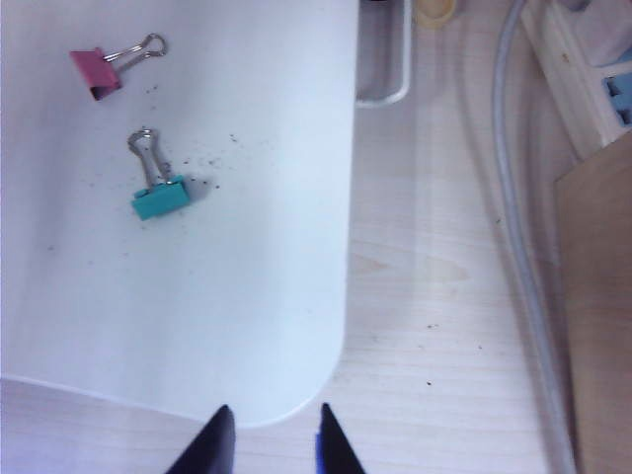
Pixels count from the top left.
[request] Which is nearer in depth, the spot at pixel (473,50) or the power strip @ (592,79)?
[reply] The power strip @ (592,79).
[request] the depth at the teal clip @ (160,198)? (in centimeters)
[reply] 22.1 centimeters.
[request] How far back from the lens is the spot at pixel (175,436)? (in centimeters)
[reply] 26.1 centimeters.
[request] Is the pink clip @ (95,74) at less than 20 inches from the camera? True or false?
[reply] True.
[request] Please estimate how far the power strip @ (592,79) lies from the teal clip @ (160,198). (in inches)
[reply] 10.7 inches.
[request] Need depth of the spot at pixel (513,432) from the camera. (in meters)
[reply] 0.269 meters.
